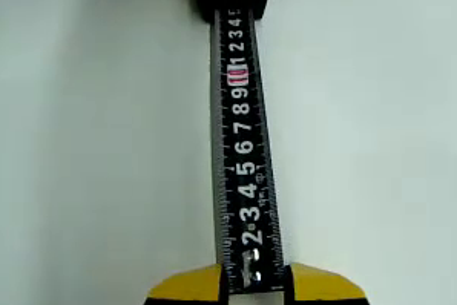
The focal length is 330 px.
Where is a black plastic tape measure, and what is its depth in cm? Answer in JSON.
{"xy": [252, 261], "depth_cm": 11.6}
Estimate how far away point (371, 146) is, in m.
0.158
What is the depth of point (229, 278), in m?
0.111
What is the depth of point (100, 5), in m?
0.209
